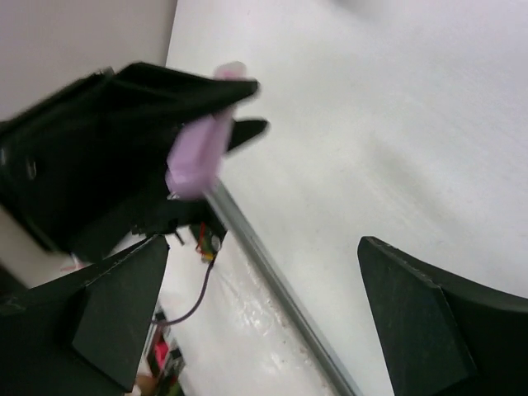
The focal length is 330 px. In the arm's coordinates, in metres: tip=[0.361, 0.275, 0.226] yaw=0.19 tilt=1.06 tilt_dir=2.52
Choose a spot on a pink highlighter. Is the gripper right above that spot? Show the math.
Pink highlighter: at (200, 144)
Going straight down, the gripper lands at: (458, 193)
Error right in the picture ≈ -0.029 m
Error up in the picture ≈ 0.044 m
Picture right, in the arm's axes = (cos(yaw), sin(yaw)) = (cos(0.19), sin(0.19)) = (0.982, 0.189)
Picture up, in the arm's axes = (-sin(yaw), cos(yaw)) = (-0.189, 0.982)
Move = error right × picture right + error up × picture up = -0.029 × (0.982, 0.189) + 0.044 × (-0.189, 0.982) = (-0.037, 0.038) m
New position = tip + move = (0.361, 0.275) + (-0.037, 0.038) = (0.324, 0.313) m
Distance to move = √((-0.037)² + 0.038²) = 0.053 m
Lined up (within 0.02 m)? 0.053 ≥ 0.02, so no
